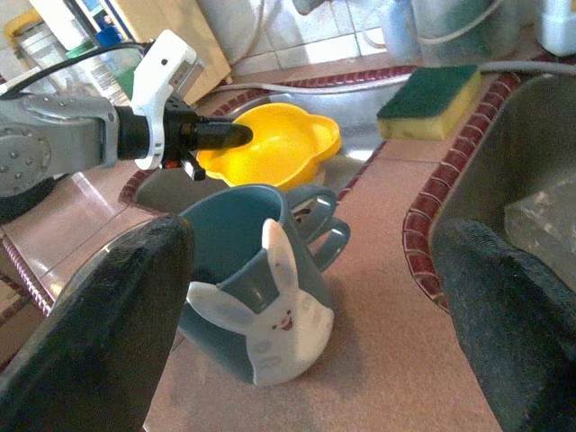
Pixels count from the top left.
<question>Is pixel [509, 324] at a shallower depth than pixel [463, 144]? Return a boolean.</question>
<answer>true</answer>
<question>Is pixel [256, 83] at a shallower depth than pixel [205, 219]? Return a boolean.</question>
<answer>false</answer>
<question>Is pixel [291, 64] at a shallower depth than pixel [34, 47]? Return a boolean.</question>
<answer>true</answer>
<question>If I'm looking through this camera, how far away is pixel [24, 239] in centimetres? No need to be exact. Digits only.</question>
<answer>60</answer>
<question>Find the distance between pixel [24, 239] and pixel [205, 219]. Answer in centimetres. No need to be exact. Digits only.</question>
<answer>55</answer>
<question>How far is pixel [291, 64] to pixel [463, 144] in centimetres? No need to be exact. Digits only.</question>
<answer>48</answer>
